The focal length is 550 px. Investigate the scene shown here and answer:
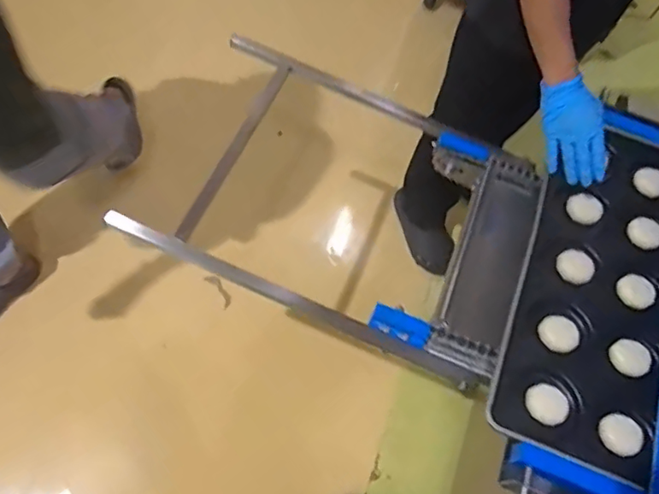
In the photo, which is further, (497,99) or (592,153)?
(497,99)

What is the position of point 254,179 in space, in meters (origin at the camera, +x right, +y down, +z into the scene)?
(-0.248, -0.221, 1.810)

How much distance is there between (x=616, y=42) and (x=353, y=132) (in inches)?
45.76

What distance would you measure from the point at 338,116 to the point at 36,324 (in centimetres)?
104.7

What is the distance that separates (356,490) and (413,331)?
693 mm

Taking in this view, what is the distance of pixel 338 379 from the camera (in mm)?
1474

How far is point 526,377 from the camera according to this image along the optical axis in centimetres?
80.2

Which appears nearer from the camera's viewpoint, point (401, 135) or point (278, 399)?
point (278, 399)

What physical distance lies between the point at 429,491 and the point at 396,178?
2.859ft

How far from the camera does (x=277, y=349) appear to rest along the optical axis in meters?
1.512

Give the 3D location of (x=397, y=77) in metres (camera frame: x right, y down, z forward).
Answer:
(0.261, -0.657, 2.124)

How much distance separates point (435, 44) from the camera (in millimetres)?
2083

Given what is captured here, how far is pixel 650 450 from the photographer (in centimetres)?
72.5

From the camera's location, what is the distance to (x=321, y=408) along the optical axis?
144.8cm

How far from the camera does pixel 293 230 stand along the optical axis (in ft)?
5.339

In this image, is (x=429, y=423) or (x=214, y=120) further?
(x=214, y=120)

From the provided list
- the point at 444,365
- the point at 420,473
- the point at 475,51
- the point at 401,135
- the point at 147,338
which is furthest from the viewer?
the point at 401,135

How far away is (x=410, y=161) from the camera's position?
1594 mm

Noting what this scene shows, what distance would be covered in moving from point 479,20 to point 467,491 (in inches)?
40.35

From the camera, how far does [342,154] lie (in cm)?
175.9

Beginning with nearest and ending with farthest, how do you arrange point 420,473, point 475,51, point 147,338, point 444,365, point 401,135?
point 444,365, point 475,51, point 420,473, point 147,338, point 401,135

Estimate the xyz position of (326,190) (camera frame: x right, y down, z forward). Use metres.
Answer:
(-0.008, -0.185, 1.788)

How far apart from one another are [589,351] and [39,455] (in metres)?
1.327
